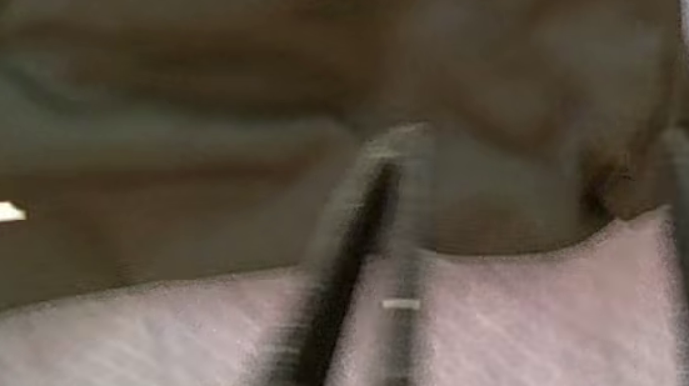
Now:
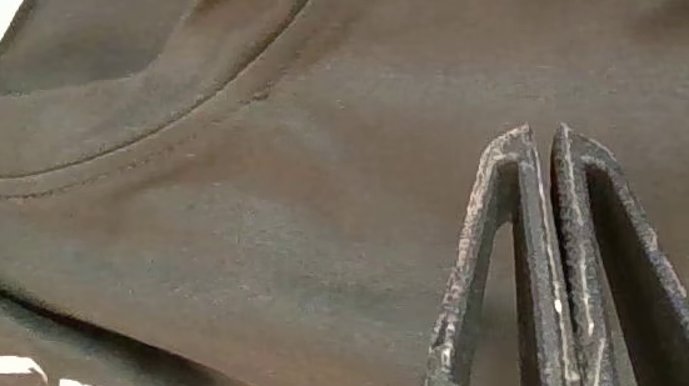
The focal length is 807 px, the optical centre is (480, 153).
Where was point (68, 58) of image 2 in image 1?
out of view
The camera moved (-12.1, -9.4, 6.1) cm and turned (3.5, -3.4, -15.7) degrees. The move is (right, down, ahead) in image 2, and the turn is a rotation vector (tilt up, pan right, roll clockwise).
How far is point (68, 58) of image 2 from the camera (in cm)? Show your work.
In image 1: out of view, so can't triangulate
Depth ≈ 16.9 cm
